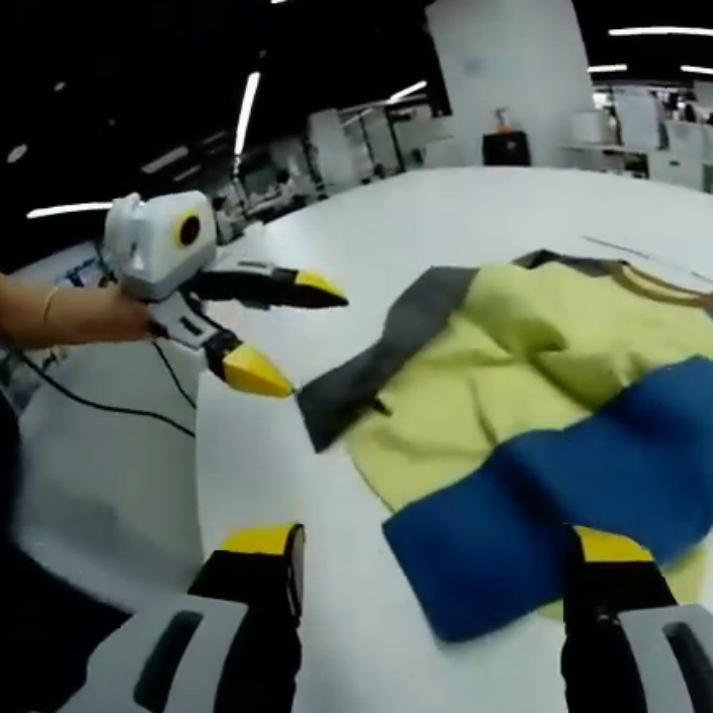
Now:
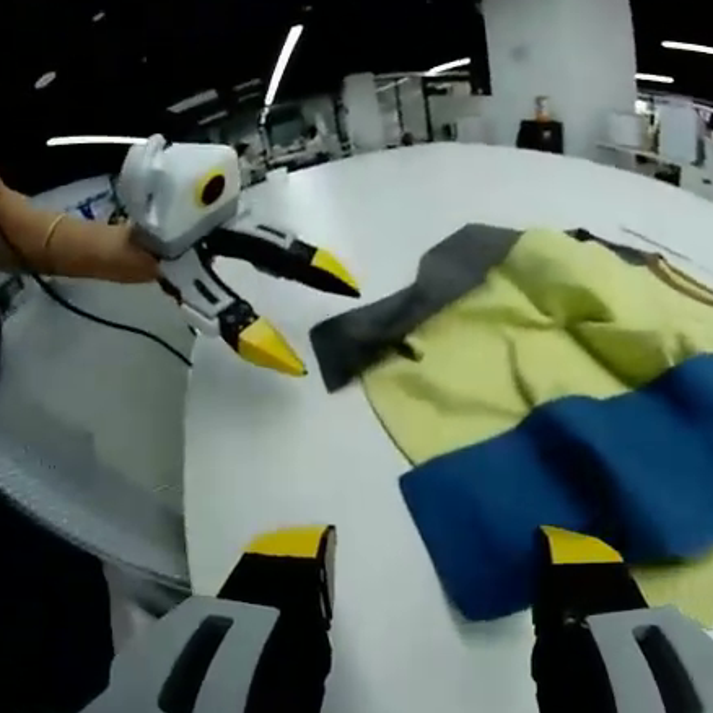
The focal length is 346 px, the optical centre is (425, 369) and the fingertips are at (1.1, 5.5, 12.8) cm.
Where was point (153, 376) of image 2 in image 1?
[161, 450]
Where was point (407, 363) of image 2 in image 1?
[381, 418]
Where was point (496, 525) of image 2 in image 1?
[469, 558]
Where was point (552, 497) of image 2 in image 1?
[516, 528]
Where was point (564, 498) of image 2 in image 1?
[527, 529]
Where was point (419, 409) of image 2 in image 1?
[394, 460]
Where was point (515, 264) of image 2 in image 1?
[473, 304]
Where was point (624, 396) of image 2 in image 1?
[583, 422]
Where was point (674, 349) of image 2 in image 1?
[627, 368]
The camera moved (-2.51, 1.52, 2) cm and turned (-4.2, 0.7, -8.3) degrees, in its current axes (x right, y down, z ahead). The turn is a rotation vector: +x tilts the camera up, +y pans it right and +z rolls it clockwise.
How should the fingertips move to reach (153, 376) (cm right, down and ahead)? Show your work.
Match in image 1: (161, 450)
Lens distortion: too large to triangulate
Estimated depth ≈ 22.1 cm
Right of the camera ≈ -22.5 cm
Down from the camera ≈ 0.6 cm
From the fingertips = (right, down, depth) − fingertips = (-22.5, 0.6, 22.1) − (1.1, 5.5, 12.8) = (-23.6, -4.9, 9.3) cm
Between the fingers? no
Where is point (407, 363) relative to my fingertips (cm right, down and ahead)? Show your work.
Match in image 1: (381, 418)
Lens distortion: small
Without the rotation = (381, 418) rotated by (4.2, -0.7, 8.3) degrees = (372, 385)
Disparity in x = 372 − 407 = -35 px
Pixels from centre = 372 − 425 = -53 px
Depth = (focal length × move right − pixels from centre × move ahead) ÷ disparity = (346 × (-2.51) − (-53) × 2) ÷ (-35) = (-868.46 − (-106)) ÷ (-35) = -762.46 ÷ (-35) = 21.8 cm
Right of the camera = (x − centre x) × depth ÷ focal length = (407 − 425) × 21.8 ÷ 346 = -1.1 cm
Down from the camera = (y − centre y) × depth ÷ focal length = (363 − 369) × 21.8 ÷ 346 = -0.4 cm
From the fingertips = (right, down, depth) − fingertips = (-1.1, -0.4, 21.8) − (1.1, 5.5, 12.8) = (-2.2, -5.9, 9.0) cm
Between the fingers? no
